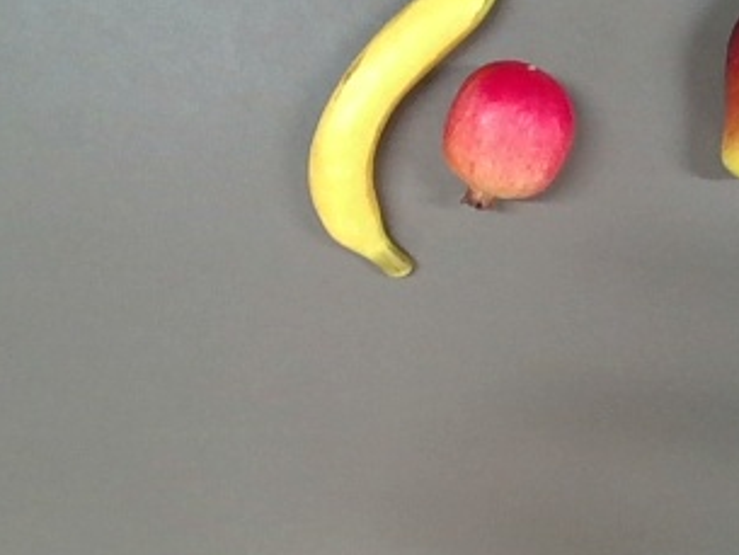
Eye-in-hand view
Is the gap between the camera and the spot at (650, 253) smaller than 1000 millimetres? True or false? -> true
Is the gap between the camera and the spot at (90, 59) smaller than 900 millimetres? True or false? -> true
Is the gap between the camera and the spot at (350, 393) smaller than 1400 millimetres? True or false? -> true
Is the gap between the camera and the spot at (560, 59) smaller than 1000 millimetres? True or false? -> true
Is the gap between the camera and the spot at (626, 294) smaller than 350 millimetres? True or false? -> false
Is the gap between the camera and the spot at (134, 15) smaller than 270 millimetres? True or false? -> false
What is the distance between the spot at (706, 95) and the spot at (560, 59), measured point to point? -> Roughly 92 millimetres.
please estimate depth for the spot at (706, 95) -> That's 565 millimetres.
